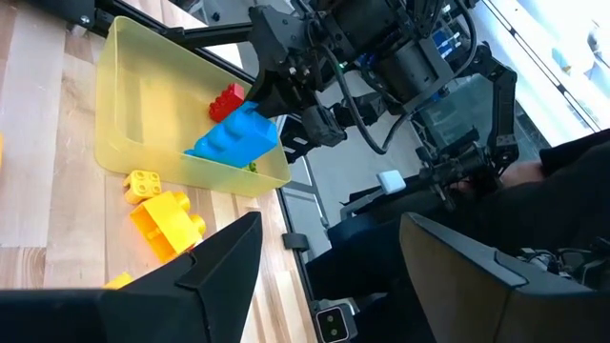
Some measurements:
How far ahead, along the approach direction, is the blue block from the gripper fingers? Answer in meters. -> Approx. 0.25 meters.
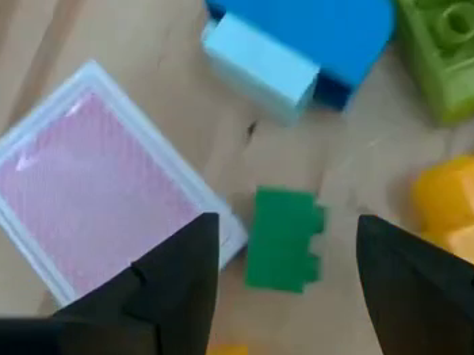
How far ahead, along the approach direction, is the pink-white card pack from the gripper fingers? Answer in meters. -> Approx. 0.05 meters.
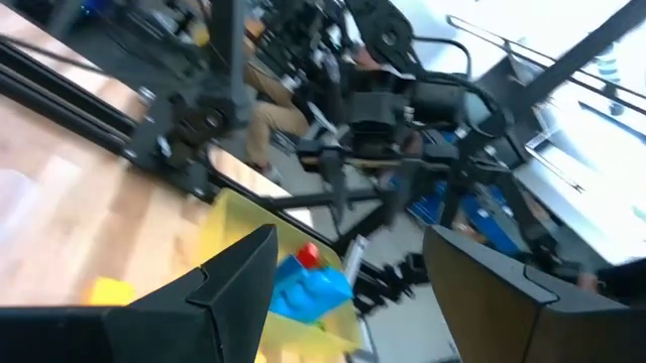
How far ahead, along the approach direction, is the yellow block @ (113, 291) from the gripper fingers? Answer in meters. -> Approx. 0.15 meters.
